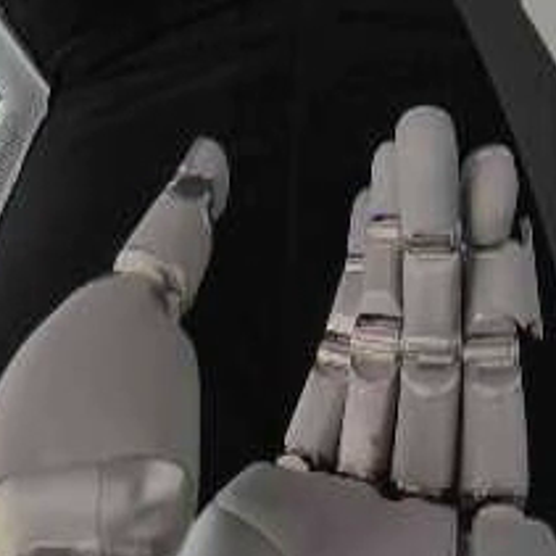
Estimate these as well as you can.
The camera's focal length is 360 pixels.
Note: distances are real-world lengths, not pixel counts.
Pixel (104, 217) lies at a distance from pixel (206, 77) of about 484 millimetres.
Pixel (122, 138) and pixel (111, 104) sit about 199 millimetres from each other.
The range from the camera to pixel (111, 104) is 1208 millimetres.
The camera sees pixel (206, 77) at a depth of 1071 millimetres.
